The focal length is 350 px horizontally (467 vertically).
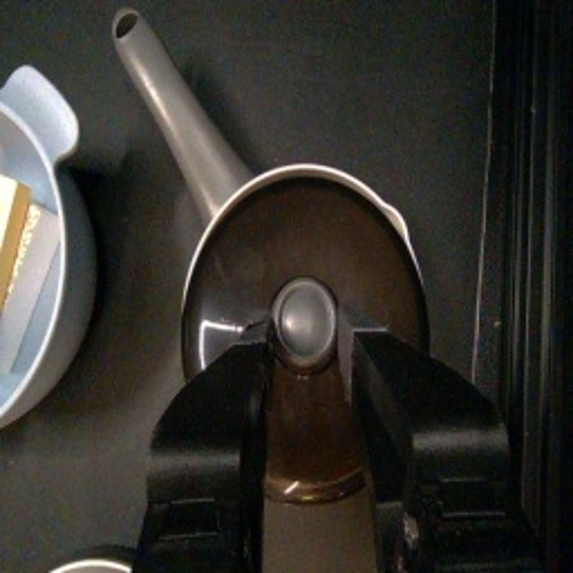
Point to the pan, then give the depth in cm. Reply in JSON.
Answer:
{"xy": [191, 135], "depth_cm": 18.8}

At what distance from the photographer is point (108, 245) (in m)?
0.228

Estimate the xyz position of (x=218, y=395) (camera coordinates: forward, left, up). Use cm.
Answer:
(8.7, 1.7, -2.0)

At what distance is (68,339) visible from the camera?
0.602 ft

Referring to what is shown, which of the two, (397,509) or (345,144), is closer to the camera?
(397,509)

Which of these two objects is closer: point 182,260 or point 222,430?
point 222,430

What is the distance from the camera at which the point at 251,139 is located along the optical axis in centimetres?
22.7

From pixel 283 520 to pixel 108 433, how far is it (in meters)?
0.115

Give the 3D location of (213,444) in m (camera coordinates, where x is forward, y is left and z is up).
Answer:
(0.072, 0.015, -0.024)

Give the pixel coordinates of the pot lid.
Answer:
(307,265)

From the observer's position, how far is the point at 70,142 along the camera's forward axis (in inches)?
7.25

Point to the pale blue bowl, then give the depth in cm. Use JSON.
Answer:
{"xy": [77, 260], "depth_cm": 18.5}

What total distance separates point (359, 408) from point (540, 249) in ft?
0.500

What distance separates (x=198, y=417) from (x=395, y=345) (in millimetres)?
59

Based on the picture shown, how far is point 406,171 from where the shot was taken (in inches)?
8.60

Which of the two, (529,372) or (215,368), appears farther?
(529,372)

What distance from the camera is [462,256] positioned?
21.1 centimetres

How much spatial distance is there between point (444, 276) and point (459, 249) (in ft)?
0.052

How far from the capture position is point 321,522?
20.4 centimetres

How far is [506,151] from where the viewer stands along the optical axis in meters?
0.212
